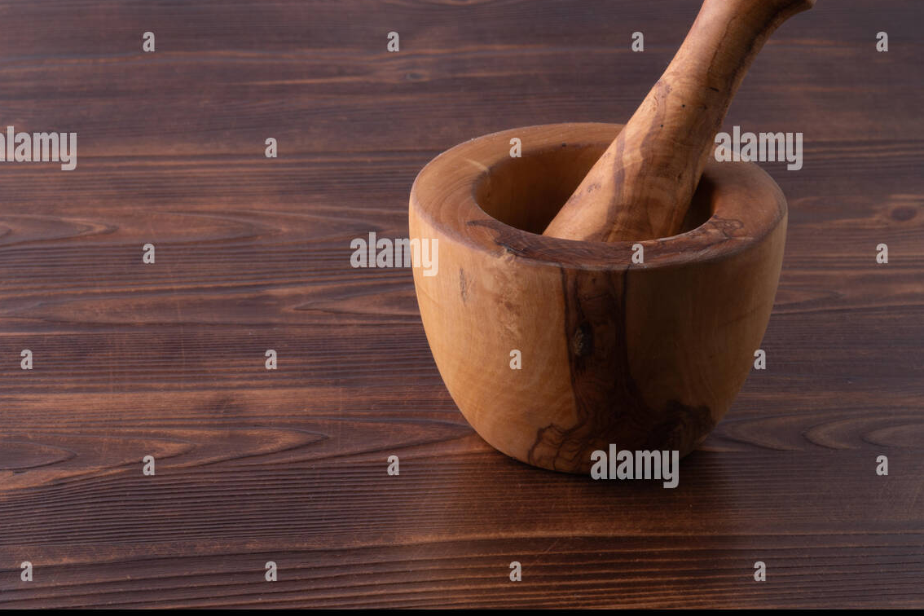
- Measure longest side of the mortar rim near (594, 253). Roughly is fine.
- Roughly 12 cm at its longest.
